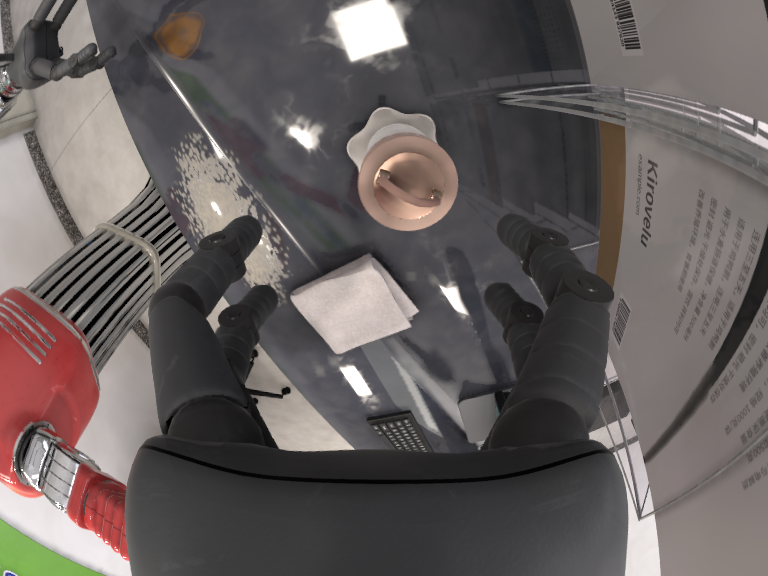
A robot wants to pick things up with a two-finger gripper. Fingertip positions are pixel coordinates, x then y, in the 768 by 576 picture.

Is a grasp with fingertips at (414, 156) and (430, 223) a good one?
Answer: Yes

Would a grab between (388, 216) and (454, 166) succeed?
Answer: Yes

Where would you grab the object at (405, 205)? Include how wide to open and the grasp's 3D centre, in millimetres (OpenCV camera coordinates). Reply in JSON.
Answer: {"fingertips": [[402, 126], [438, 235]], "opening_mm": 89, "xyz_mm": [28, -76, 210]}

